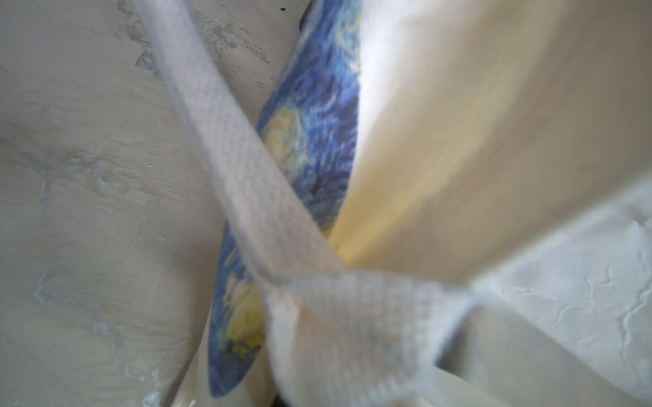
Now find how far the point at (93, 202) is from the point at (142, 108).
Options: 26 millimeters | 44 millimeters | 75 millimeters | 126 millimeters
75 millimeters
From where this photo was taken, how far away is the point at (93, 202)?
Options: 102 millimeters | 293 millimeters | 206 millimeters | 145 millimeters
145 millimeters
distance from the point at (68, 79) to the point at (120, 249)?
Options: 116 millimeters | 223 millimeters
116 millimeters
